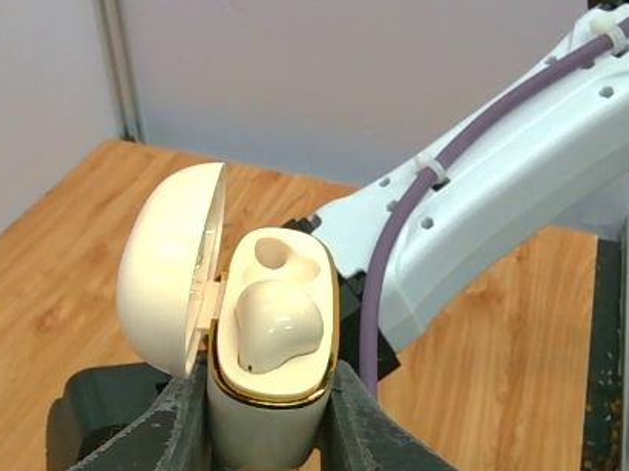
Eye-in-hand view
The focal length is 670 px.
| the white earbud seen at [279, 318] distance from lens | 4.3 inches. |
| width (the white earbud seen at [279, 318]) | 0.6 inches. |
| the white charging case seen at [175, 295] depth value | 4.1 inches. |
